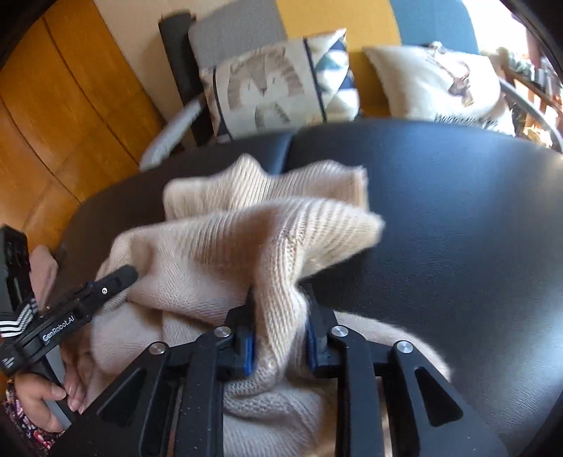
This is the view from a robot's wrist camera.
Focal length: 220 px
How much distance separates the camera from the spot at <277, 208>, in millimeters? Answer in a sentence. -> The distance between the lens and the spot at <277, 208> is 115 mm.
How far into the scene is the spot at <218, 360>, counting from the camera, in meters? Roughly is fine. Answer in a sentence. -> The distance from the camera to the spot at <218, 360> is 0.07 m.
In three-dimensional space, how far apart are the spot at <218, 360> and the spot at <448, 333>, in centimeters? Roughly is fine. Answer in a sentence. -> As the crow flies, the spot at <218, 360> to the spot at <448, 333> is 14 cm.
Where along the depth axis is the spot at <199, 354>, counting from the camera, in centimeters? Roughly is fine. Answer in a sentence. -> The depth of the spot at <199, 354> is 6 cm.
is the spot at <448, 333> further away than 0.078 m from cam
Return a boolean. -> true
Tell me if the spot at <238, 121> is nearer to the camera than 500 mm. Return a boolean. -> false
